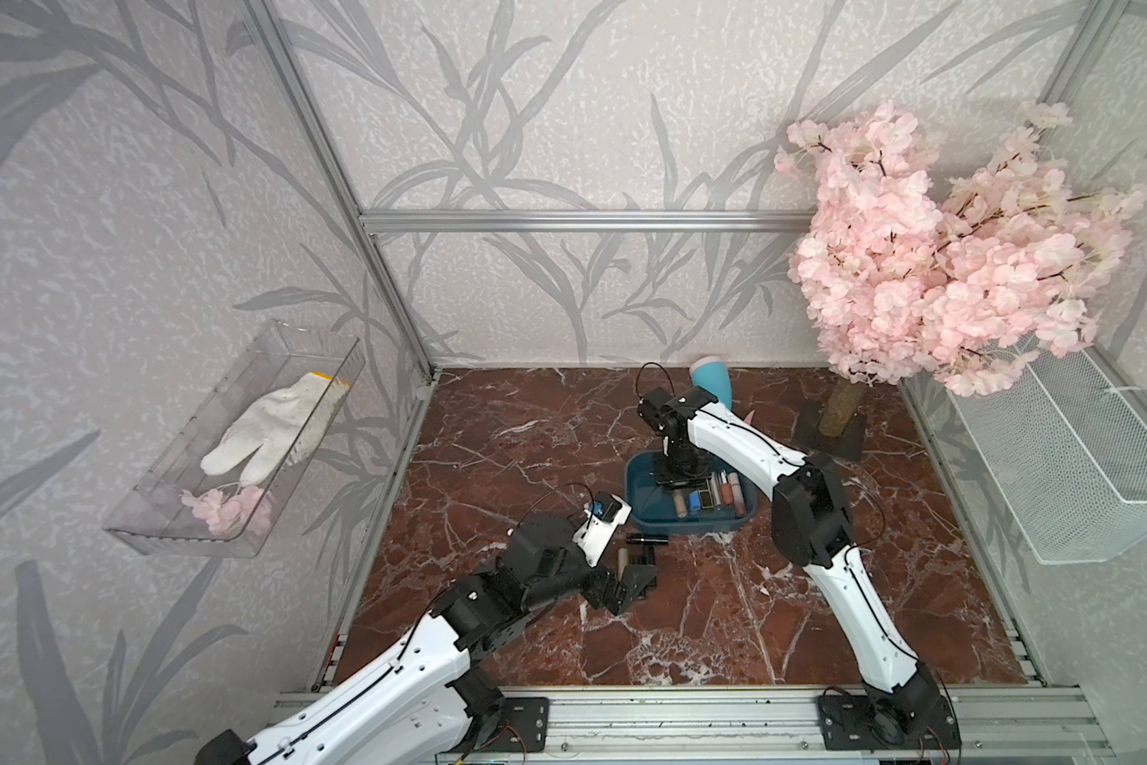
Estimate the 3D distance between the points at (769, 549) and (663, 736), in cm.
36.1
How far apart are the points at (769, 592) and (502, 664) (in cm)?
46.3
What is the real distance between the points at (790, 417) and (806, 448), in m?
0.088
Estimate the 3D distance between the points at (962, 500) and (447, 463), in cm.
108.9
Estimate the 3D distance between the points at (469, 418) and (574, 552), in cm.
66.0
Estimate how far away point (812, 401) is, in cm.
117.3
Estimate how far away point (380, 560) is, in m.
0.925
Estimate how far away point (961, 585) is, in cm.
89.2
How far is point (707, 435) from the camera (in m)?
0.725
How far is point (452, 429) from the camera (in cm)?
111.5
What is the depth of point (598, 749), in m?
0.738
